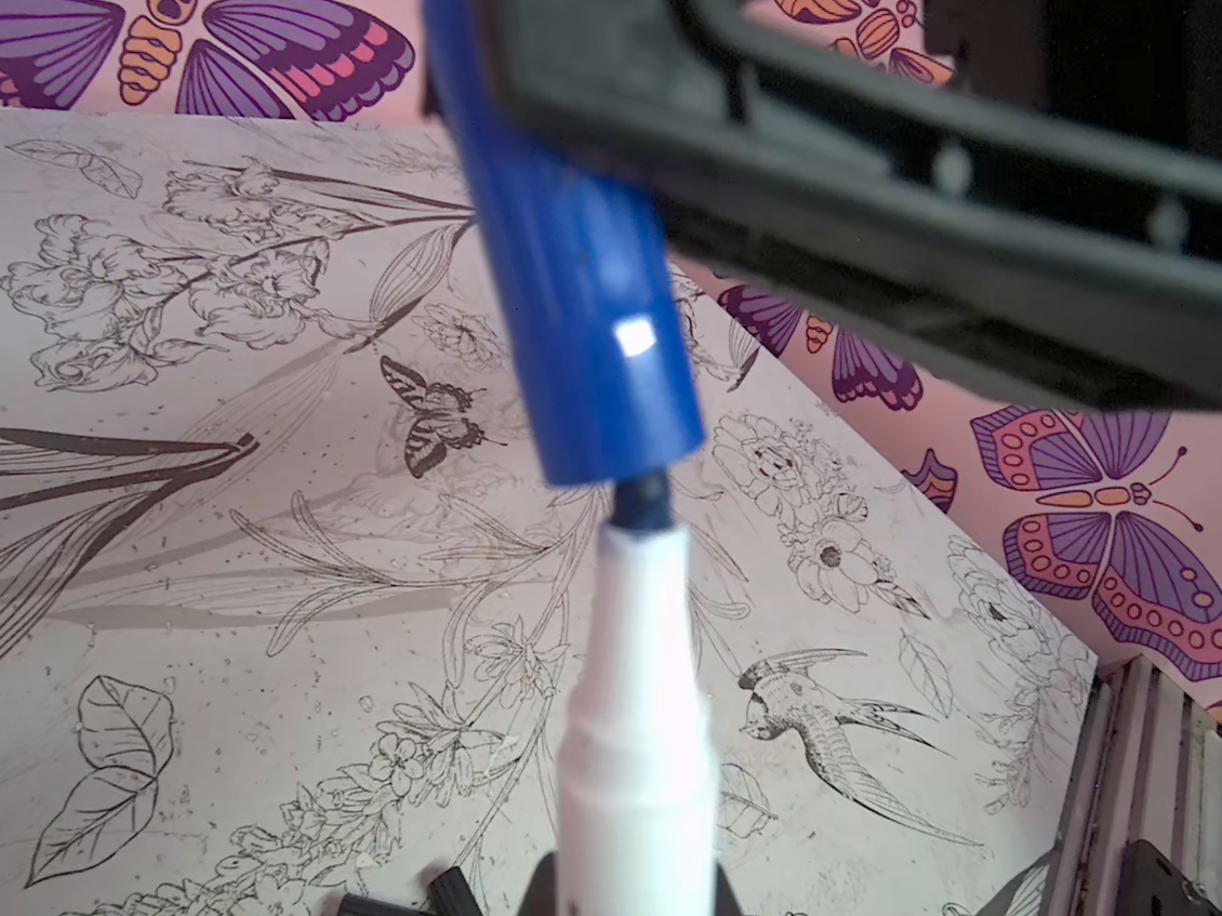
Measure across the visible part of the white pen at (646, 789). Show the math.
Physical size ~ 1.3 cm
Edge pixels: (558, 789), (718, 790)
Size in pixels = sqrt((718 - 558)**2 + (790 - 789)**2) = 160 px
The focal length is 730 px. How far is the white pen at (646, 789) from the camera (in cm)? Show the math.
Depth = focal length * physical size / size in pixels = 730 * 1.3 / 160 = 5.9 cm
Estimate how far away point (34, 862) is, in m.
0.224
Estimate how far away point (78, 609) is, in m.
0.276
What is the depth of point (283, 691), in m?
0.289
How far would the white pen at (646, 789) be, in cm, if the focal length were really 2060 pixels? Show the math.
Depth = focal length * physical size / size in pixels = 2060 * 1.3 / 160 = 16.7 cm
